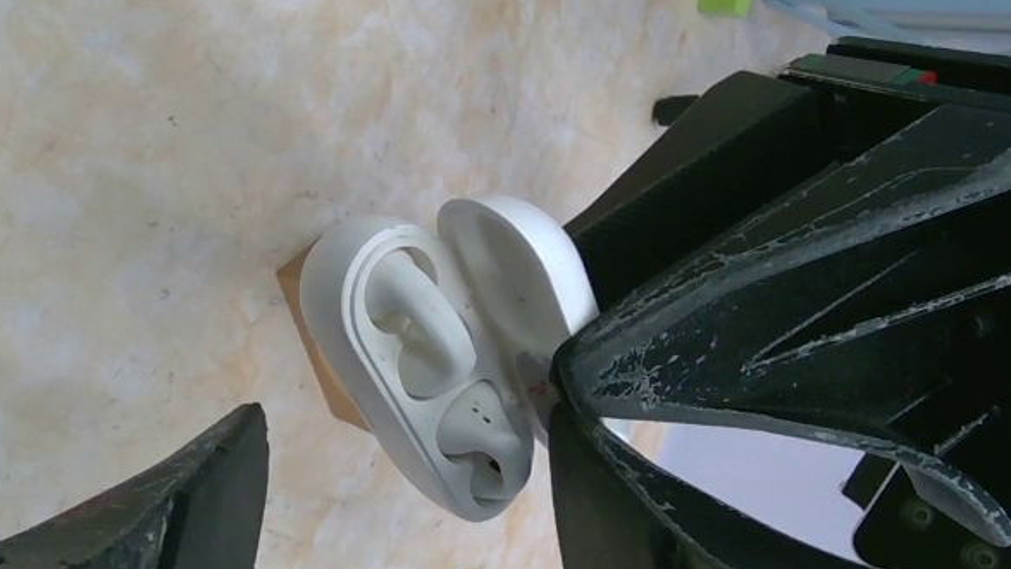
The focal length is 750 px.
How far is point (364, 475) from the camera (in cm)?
34.1
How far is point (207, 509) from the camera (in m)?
0.103
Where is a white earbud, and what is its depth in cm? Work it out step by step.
Location: (410, 312)
Edge pixels: (386, 255), (449, 389)
Apparent size = sqrt((449 - 386)**2 + (389 - 255)**2) = 148 px
Physical size ~ 2.4 cm
Depth = focal length * physical size / apparent size = 750 * 2.4 / 148 = 12.2 cm
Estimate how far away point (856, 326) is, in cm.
12.7
